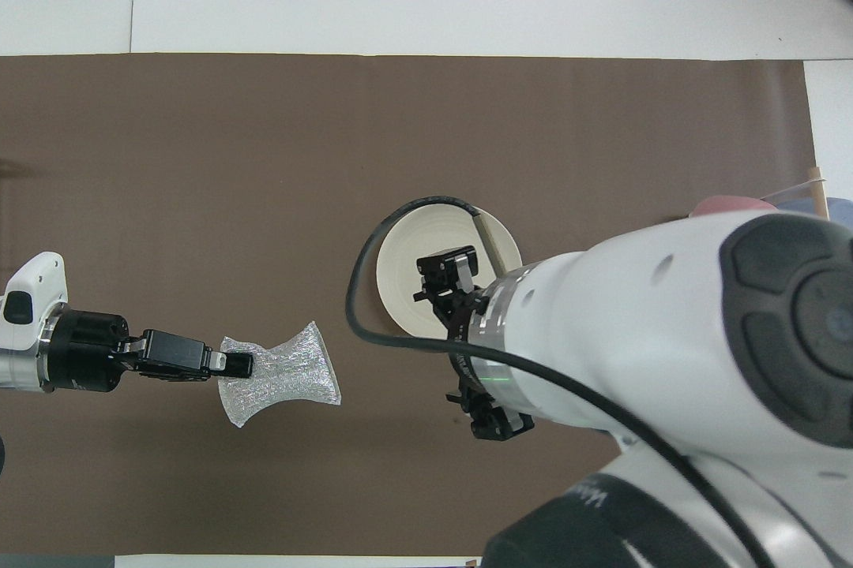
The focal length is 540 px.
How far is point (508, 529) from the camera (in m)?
0.22
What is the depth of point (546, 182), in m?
0.88
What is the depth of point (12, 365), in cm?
47.2
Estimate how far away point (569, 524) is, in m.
0.20
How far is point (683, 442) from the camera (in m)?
0.19
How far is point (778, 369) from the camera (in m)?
0.15
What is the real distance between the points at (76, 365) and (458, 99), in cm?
69.5
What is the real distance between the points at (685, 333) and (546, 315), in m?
0.07
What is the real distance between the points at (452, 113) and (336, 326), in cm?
39.7
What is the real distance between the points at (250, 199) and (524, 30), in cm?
54.0
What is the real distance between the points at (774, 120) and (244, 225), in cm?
88.2
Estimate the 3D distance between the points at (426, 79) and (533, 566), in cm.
82.7
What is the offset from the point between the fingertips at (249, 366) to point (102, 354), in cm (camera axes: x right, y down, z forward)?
-12.2, -1.9, -5.3
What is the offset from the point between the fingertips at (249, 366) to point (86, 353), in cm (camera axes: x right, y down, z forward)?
-13.6, -2.0, -5.5
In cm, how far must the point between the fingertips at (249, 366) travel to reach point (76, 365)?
15.5
